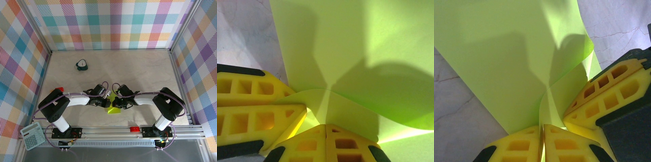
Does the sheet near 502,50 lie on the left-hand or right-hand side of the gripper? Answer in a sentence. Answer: Pretty sure it's left.
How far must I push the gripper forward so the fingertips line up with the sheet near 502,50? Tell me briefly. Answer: About 0.9cm, forward only.
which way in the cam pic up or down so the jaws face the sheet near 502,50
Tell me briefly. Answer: Should be up.
